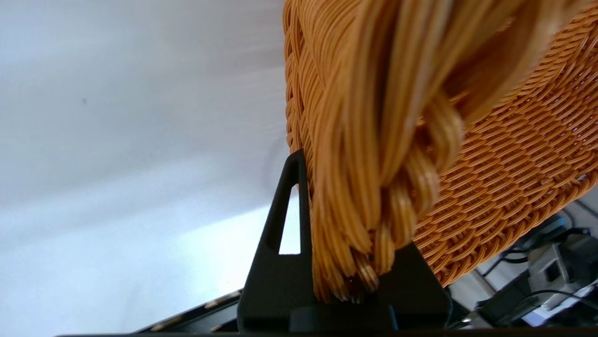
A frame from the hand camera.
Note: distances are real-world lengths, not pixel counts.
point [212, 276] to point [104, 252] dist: 4.2 in
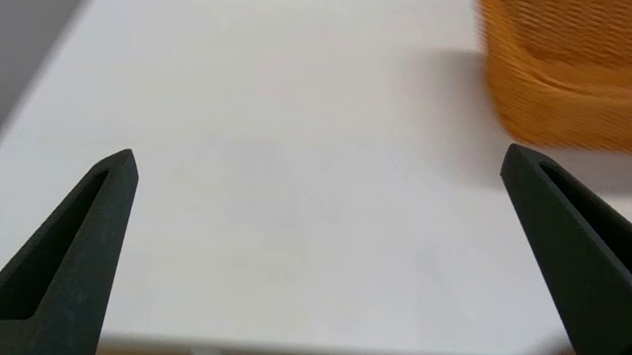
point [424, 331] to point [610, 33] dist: 15.8 in
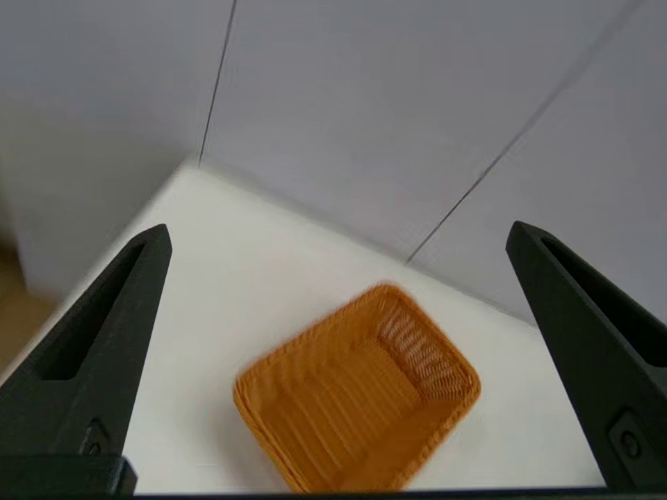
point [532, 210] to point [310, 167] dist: 12.9 in
